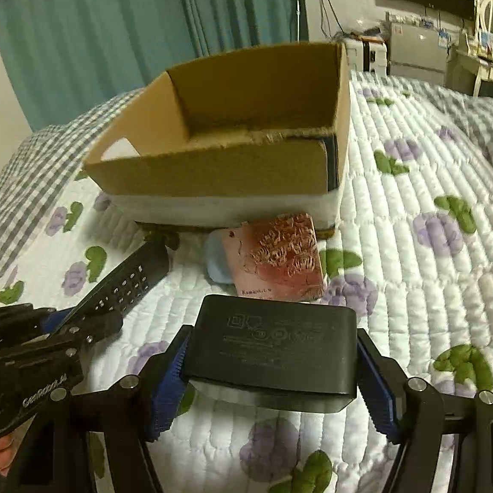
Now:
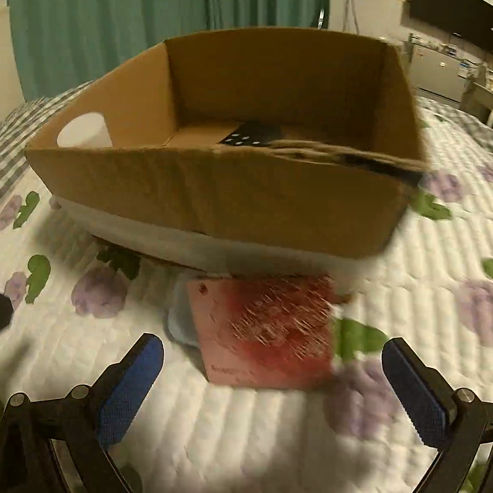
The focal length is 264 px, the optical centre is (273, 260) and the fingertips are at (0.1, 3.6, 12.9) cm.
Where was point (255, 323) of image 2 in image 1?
[267, 252]
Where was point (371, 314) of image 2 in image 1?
[347, 243]
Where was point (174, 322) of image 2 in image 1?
[213, 265]
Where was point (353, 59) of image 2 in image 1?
[312, 62]
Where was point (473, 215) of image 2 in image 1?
[428, 167]
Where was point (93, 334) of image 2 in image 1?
[151, 291]
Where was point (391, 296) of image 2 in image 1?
[361, 230]
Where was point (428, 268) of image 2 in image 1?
[390, 209]
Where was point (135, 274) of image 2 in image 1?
[177, 246]
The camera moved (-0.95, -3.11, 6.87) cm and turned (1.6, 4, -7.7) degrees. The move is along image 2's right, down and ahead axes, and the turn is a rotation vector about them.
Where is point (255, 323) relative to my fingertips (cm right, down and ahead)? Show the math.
Same point in image 1: (267, 252)
Lens distortion: small
Corrected for the turn = (267, 252) rotated by (-1.6, -4, 7.7) degrees = (249, 257)
Disparity in y = 257 − 323 = -66 px
Pixels from centre = 257 − 260 = -3 px
Depth = (focal length × move down − pixels from centre × move ahead) ÷ disparity = (264 × (-3.11) − (-3) × 6.87) ÷ (-66) = (-821.04 − (-20.61)) ÷ (-66) = -800.43 ÷ (-66) = 12.1 cm
Right of the camera = (x − centre x) × depth ÷ focal length = (255 − 273) × 12.1 ÷ 264 = -0.8 cm
Down from the camera = (y − centre y) × depth ÷ focal length = (323 − 260) × 12.1 ÷ 264 = 2.9 cm
Offset = (right, down, depth) − fingertips = (-0.8, 2.9, 12.1) − (0.1, 3.6, 12.9) = (-0.9, -0.7, -0.8) cm
Between the fingers? yes
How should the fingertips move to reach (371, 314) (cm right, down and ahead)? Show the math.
Same point in image 1: (347, 243)
Lens distortion: too large to triangulate
Depth by eye ≈ 14.1 cm
Right of the camera ≈ 5.6 cm
Down from the camera ≈ 3.1 cm
Offset = (right, down, depth) − fingertips = (5.6, 3.1, 14.1) − (0.1, 3.6, 12.9) = (5.5, -0.5, 1.2) cm
Between the fingers? no
